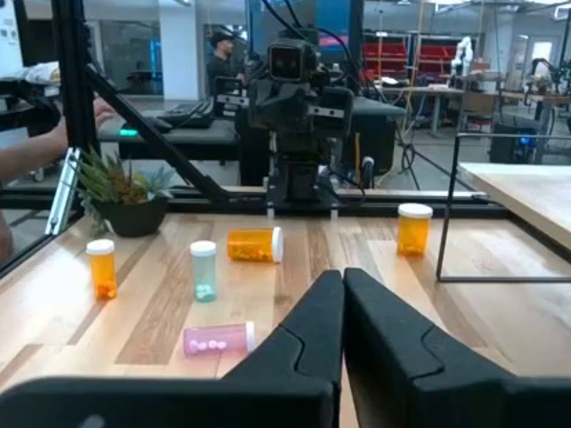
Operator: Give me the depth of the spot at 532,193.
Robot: 40.5 cm.
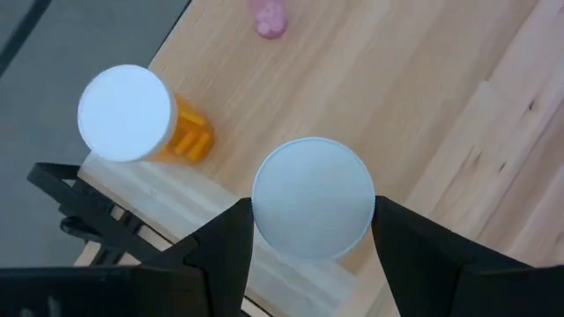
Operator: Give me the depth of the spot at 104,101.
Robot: 12.7 cm.
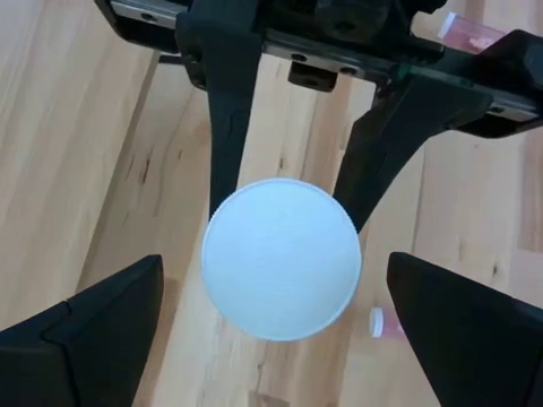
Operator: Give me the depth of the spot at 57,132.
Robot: 27.1 cm.
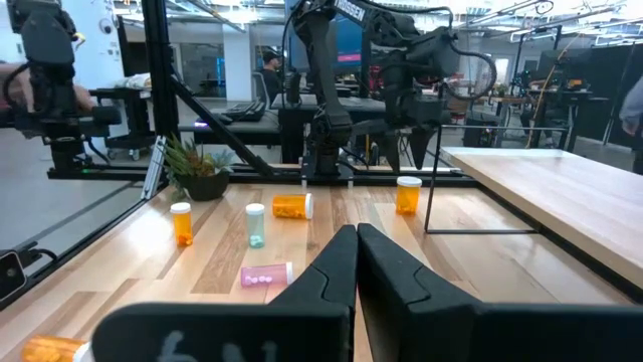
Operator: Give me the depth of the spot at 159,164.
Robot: 68.1 cm.
